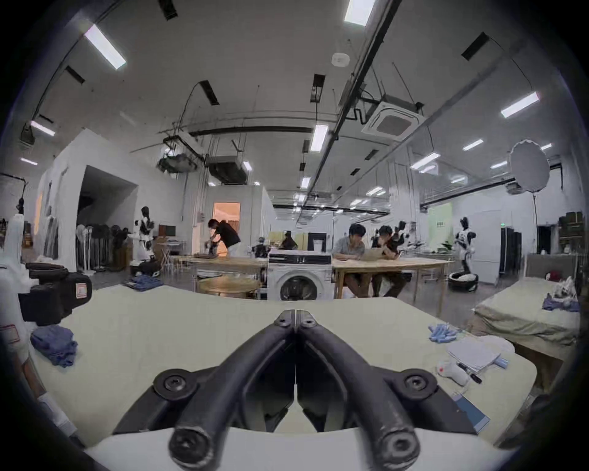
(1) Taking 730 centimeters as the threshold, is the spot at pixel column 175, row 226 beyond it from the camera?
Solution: No
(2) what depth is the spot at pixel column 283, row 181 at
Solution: About 888 centimeters
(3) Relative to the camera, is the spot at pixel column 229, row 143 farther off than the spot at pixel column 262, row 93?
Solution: Yes
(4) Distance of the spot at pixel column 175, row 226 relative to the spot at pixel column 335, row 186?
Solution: About 789 centimeters
